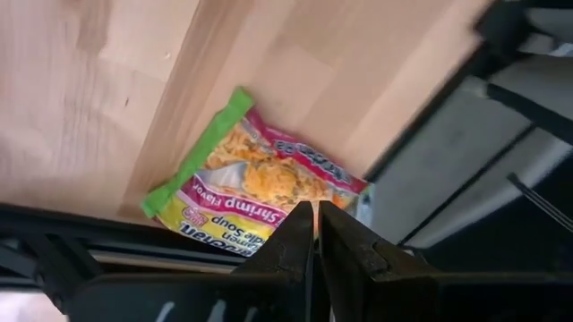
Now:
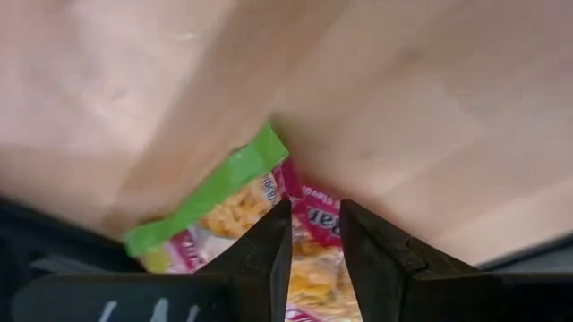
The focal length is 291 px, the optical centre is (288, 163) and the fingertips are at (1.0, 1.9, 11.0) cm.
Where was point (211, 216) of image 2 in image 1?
[210, 159]
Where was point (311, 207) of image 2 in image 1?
[275, 140]
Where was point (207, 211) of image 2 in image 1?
[206, 157]
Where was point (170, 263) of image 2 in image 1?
[184, 205]
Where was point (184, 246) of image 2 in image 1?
[193, 188]
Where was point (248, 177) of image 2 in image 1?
[232, 123]
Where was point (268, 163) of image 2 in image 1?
[243, 110]
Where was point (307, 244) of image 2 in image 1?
[274, 158]
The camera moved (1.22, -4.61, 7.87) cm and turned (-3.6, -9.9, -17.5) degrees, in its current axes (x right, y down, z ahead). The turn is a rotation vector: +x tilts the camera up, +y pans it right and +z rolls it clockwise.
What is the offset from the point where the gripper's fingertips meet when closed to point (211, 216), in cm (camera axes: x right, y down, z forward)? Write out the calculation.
Match in image 1: (210, 159)
Lens distortion: small
Corrected for the turn = (210, 159) rotated by (3.6, 9.9, 17.5) degrees = (268, 126)
Disparity in y = 126 - 216 = -90 px
Pixels from centre = 126 - 163 = -37 px
Depth = (focal length * move down - pixels from centre * move ahead) / disparity = (291 * (-4.61) - (-37) * 7.87) / (-90) = (-1341.51 - (-291.19)) / (-90) = -1050.32 / (-90) = 11.7 cm
Right of the camera = (x - centre x) * depth / focal length = (211 - 288) * 11.7 / 291 = -3.1 cm
Down from the camera = (y - centre y) * depth / focal length = (216 - 163) * 11.7 / 291 = 2.1 cm
From the fingertips = (right, down, depth) - fingertips = (-3.1, 2.1, 11.7) - (1.0, 1.9, 11.0) = (-4.1, 0.2, 0.7) cm
Would closing now pinch that exact spot? maybe
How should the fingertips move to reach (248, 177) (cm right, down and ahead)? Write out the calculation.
Match in image 1: (232, 123)
Lens distortion: small
Corrected for the turn = (232, 123) rotated by (3.6, 9.9, 17.5) degrees = (299, 98)
Disparity in y = 98 - 177 = -79 px
Pixels from centre = 98 - 163 = -65 px
Depth = (focal length * move down - pixels from centre * move ahead) / disparity = (291 * (-4.61) - (-65) * 7.87) / (-79) = (-1341.51 - (-511.55)) / (-79) = -829.96 / (-79) = 10.5 cm
Right of the camera = (x - centre x) * depth / focal length = (248 - 288) * 10.5 / 291 = -1.4 cm
Down from the camera = (y - centre y) * depth / focal length = (177 - 163) * 10.5 / 291 = 0.5 cm
From the fingertips = (right, down, depth) - fingertips = (-1.4, 0.5, 10.5) - (1.0, 1.9, 11.0) = (-2.4, -1.4, -0.5) cm
Would closing now pinch that exact spot? maybe
